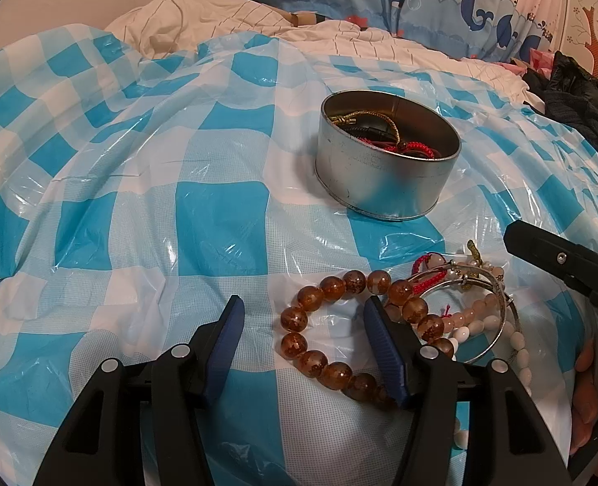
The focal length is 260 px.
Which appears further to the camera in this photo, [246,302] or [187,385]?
[246,302]

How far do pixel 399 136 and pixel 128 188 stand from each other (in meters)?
0.204

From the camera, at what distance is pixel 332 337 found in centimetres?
10.3

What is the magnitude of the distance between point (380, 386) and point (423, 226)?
104mm

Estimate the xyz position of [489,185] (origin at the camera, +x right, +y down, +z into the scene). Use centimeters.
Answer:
(15.6, -4.6, 16.4)

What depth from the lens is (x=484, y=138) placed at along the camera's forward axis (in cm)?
21.9

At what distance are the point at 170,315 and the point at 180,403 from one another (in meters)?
0.062

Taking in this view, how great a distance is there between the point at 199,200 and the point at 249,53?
22.5cm

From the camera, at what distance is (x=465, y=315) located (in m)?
0.104

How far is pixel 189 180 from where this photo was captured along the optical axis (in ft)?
0.445

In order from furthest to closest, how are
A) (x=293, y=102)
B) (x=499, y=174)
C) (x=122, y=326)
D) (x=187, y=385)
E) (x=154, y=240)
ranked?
1. (x=293, y=102)
2. (x=499, y=174)
3. (x=154, y=240)
4. (x=122, y=326)
5. (x=187, y=385)

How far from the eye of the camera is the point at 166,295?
0.117 meters

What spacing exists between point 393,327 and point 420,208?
94 mm

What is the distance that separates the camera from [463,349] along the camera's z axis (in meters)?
0.095

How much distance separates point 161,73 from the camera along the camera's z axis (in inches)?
13.05

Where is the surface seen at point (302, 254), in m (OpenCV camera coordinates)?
(0.002, 0.005, 0.119)

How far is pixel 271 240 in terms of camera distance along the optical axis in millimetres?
121

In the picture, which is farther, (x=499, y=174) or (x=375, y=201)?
(x=499, y=174)

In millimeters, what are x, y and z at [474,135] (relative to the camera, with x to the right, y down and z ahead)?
(203, -123, 227)

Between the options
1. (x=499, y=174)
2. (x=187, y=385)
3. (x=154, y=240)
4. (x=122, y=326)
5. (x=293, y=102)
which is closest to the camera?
(x=187, y=385)

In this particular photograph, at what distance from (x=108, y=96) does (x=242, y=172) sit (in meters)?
0.298

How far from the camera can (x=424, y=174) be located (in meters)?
0.126

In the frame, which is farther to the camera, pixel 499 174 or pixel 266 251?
pixel 499 174
